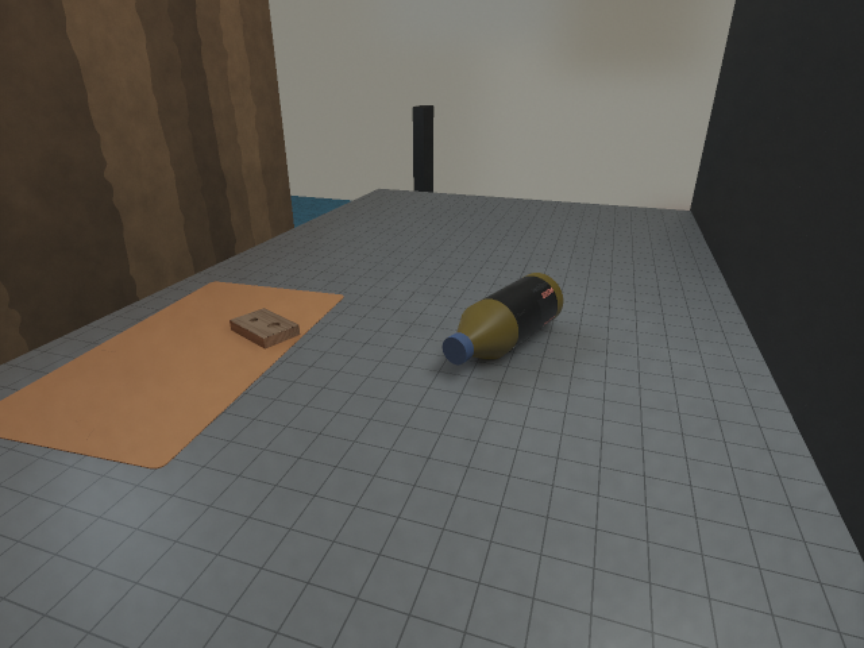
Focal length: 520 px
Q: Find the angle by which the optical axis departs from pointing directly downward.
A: 64°.
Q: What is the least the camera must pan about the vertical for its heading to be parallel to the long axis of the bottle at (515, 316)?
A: 39°.
